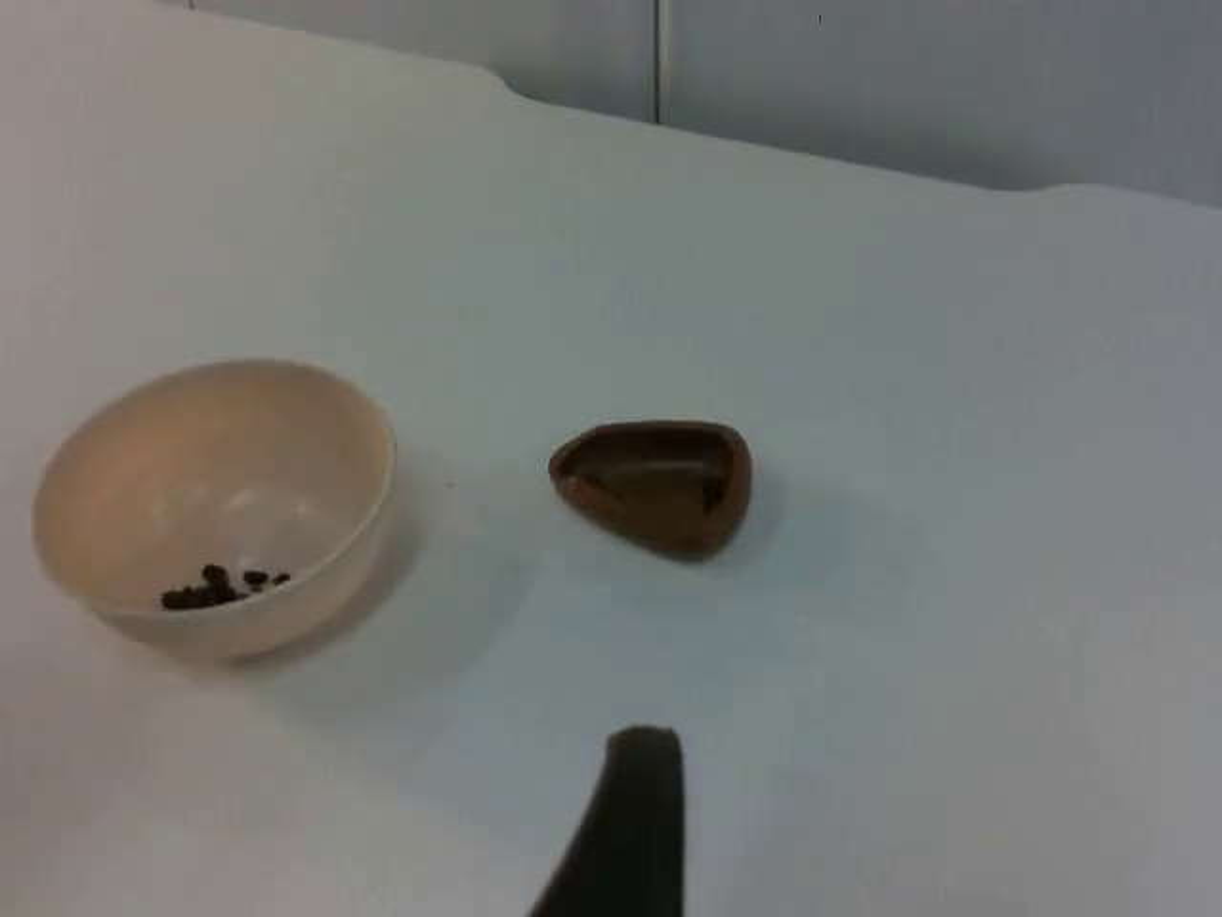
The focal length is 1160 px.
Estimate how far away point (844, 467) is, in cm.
56.2
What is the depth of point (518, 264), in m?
0.69
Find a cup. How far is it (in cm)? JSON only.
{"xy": [653, 486], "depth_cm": 54.2}
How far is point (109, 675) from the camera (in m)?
0.49
